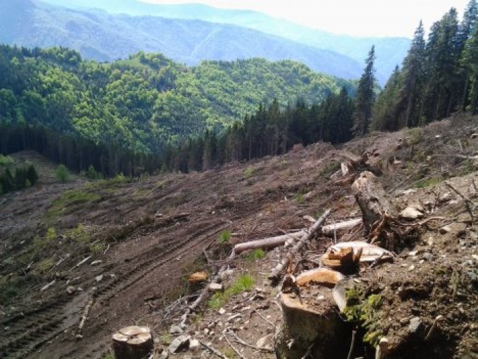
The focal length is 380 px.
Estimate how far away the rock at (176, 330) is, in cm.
793.4
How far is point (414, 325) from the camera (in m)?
4.141
